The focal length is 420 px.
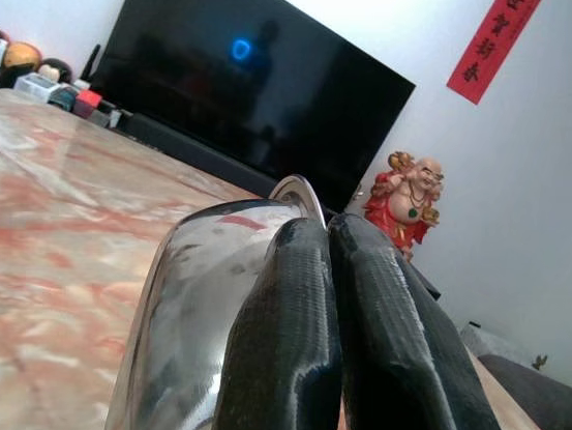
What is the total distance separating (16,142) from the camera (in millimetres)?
568

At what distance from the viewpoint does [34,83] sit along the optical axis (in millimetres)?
1204

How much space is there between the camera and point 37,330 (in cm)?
30.0

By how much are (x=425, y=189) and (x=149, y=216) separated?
1.343 metres

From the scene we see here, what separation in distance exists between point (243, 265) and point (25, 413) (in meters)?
0.205

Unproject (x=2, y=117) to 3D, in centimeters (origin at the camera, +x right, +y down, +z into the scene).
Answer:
(-42.1, -14.5, 62.5)

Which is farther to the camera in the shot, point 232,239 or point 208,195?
point 208,195

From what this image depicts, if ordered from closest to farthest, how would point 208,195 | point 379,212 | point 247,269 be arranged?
1. point 247,269
2. point 208,195
3. point 379,212

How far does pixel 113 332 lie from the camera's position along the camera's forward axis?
13.18 inches

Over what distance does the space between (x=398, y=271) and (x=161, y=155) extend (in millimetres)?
837

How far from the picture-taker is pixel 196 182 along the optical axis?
2.626 ft

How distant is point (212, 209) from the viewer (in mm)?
156

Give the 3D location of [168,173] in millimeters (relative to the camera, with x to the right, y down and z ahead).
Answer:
(-214, -75, 765)

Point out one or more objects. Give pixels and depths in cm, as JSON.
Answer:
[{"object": "curved steel", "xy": [182, 338], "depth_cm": 10.4}]

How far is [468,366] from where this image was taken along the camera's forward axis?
0.204 feet

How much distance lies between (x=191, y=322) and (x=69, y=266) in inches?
12.68

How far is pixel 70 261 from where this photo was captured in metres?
0.389

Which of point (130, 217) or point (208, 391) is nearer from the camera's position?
point (208, 391)
